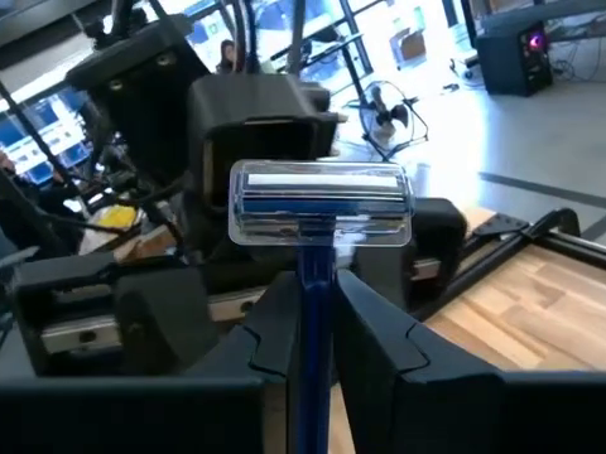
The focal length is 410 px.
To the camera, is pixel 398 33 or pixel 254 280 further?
pixel 398 33

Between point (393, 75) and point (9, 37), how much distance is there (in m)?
3.670

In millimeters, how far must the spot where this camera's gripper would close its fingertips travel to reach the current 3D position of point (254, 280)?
68

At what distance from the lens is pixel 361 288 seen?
0.096m

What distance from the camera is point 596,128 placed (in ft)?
8.425

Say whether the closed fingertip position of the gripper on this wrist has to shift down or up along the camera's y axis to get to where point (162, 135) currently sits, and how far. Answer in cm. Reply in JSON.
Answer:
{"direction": "up", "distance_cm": 6.5}

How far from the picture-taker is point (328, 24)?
162.68 inches

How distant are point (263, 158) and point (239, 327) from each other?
0.332ft

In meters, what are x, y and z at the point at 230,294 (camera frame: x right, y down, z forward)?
(-0.030, 0.028, 0.170)

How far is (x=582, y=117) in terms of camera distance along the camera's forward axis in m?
2.730

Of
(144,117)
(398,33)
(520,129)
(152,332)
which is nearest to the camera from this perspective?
(152,332)

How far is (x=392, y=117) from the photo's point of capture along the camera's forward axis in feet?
11.928

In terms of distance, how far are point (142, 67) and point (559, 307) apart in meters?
0.558

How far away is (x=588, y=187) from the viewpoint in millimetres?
2148

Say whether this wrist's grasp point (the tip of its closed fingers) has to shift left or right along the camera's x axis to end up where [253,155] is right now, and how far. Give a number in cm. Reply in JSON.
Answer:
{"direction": "left", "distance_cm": 2.5}

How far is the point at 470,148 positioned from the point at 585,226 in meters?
1.255

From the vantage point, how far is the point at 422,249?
0.675 feet

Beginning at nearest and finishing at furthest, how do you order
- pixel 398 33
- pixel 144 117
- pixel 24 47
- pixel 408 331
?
pixel 408 331 < pixel 144 117 < pixel 24 47 < pixel 398 33

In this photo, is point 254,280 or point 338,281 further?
point 254,280

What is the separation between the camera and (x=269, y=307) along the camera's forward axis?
83 millimetres

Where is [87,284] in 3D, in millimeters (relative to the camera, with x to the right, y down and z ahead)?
(-83, 22, 154)

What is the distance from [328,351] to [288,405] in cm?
3.9

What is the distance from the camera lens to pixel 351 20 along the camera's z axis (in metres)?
4.149

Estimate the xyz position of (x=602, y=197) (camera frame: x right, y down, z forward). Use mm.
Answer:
(1449, -143, 2045)

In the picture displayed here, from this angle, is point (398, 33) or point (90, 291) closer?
point (90, 291)

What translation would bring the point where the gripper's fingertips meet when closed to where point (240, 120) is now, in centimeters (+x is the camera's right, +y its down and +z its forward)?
(-2.8, -5.8, 4.1)

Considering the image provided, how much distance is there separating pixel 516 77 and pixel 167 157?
12.602 ft
